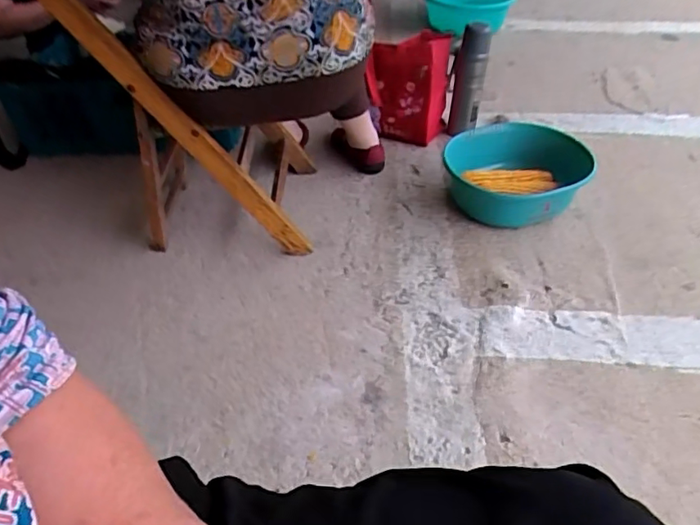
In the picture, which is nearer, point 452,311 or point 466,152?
point 452,311

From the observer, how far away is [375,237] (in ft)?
3.963

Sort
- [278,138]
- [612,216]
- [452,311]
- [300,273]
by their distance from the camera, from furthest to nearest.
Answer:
[278,138] → [612,216] → [300,273] → [452,311]

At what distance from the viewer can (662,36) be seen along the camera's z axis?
215.2 cm

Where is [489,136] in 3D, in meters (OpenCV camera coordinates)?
(0.329, -0.298, 1.295)

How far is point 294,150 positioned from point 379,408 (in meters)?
0.769

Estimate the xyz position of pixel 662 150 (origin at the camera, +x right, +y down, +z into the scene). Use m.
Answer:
(0.831, -0.299, 1.453)

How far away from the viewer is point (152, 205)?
1178 millimetres

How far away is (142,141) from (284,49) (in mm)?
342

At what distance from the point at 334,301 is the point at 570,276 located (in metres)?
0.468

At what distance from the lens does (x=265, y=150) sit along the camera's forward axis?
1.444 m

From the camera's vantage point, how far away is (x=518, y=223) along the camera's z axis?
1.187 m

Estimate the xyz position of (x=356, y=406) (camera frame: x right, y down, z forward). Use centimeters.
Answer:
(1.1, 23.3, 88.9)

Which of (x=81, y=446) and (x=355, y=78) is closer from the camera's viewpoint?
(x=81, y=446)

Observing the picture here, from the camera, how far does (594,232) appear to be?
47.40 inches

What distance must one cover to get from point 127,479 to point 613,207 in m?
1.275

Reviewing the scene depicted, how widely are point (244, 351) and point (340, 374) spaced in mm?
185

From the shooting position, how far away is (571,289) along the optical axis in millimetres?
1050

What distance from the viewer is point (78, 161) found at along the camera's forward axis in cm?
162.8

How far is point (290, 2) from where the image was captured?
2.836 ft

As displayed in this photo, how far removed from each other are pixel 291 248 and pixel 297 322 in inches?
8.31

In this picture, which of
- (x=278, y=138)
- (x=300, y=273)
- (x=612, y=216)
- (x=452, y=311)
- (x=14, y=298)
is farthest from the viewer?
(x=278, y=138)

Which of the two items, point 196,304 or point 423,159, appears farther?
point 423,159
